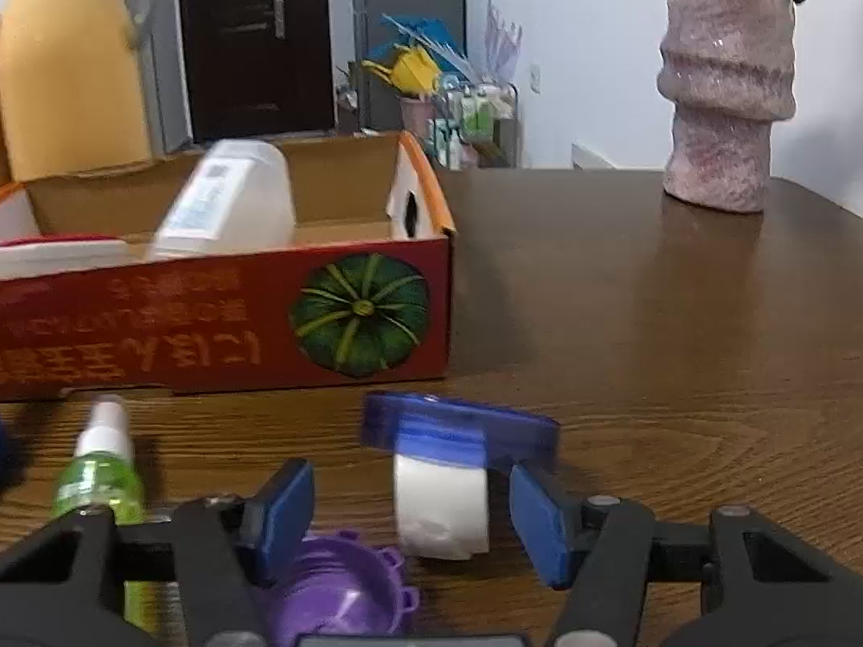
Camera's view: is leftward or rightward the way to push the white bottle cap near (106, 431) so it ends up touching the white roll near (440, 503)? rightward
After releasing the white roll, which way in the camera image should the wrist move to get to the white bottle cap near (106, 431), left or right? left
